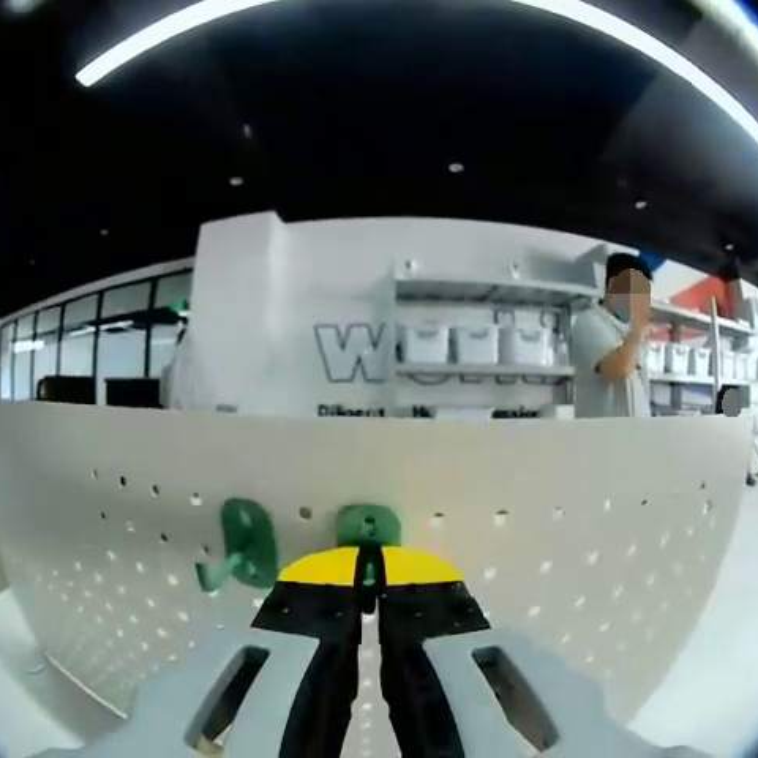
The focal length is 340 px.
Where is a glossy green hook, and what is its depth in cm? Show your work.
Position in the image: (370, 526)
Opposite edges: (333, 524), (400, 524)
Size in pixels = 400 - 333 = 67 px
Real size: about 2.5 cm
Depth = focal length * real size / size in pixels = 340 * 2.5 / 67 = 12.7 cm
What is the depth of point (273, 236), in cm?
247.8
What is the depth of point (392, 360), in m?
1.93
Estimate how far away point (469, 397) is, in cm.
251.3
